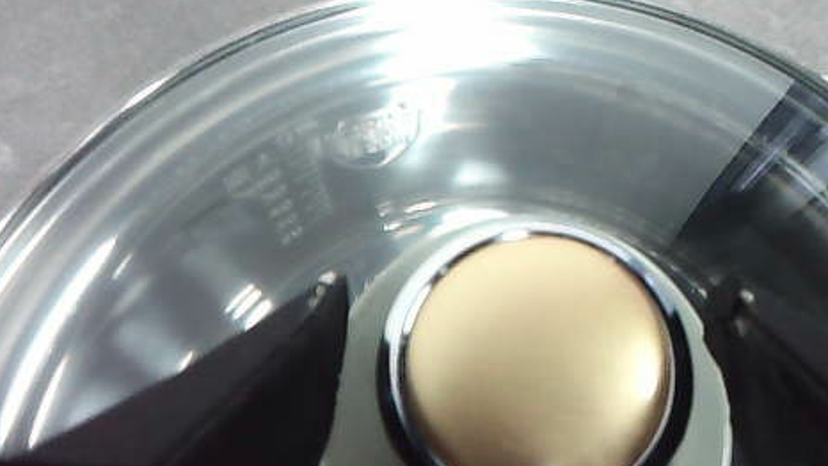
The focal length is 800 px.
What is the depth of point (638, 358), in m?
0.116
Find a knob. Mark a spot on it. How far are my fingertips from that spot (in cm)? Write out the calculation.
Where the fingertips would meet: pixel (530, 299), depth: about 13.3 cm
Knob: pixel (535, 372), depth: about 11.5 cm
Forward = object depth - fingertip depth = 11.5 - 13.3 = -1.8 cm
Right of the fingertips: about 0.1 cm
Down from the fingertips: about 0.7 cm
Total distance = sqrt(forward^2 + right^2 + down^2) = sqrt((-1.8)^2 + 0.1^2 + 0.7^2) = 1.9 cm
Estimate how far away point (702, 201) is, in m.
0.234
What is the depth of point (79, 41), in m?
0.372
